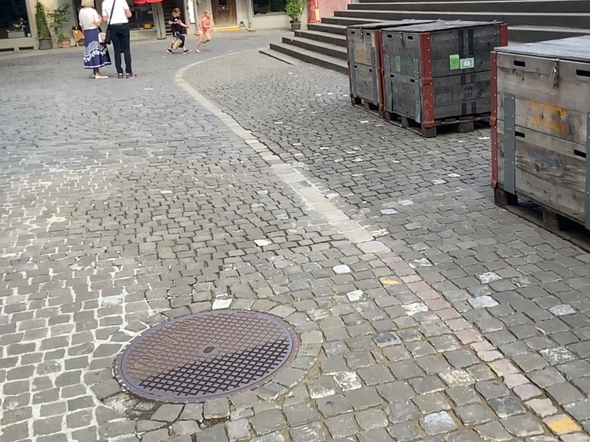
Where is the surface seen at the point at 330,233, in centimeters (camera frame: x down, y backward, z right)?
(7, -419, 21)

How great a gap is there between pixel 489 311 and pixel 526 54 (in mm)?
1558

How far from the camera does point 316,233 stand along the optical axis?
4.21m

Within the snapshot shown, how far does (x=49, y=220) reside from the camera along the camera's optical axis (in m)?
4.72

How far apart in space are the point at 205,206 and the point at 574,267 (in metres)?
2.46

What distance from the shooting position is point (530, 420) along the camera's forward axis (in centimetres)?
231

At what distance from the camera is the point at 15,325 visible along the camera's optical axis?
3271mm

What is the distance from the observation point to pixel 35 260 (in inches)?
158

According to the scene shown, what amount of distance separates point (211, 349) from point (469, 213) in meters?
2.02

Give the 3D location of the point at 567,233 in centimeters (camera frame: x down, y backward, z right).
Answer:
(7, -375, 143)

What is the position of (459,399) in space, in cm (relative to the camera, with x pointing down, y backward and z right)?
(61, -245, 56)

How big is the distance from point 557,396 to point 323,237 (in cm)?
193

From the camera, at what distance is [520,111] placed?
3.94m

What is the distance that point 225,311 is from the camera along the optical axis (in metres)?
3.26

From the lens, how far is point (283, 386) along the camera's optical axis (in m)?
2.65

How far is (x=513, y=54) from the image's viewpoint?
12.8 feet

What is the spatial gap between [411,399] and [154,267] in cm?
182

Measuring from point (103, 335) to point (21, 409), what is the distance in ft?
1.85
